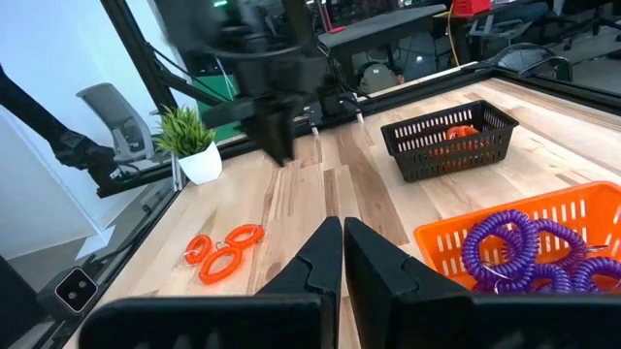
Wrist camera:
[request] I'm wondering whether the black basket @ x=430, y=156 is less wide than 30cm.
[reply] Yes
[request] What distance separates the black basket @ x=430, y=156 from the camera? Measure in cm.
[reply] Looks like 40.5cm.
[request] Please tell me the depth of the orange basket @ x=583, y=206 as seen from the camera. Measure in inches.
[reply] Depth: 9.7in.
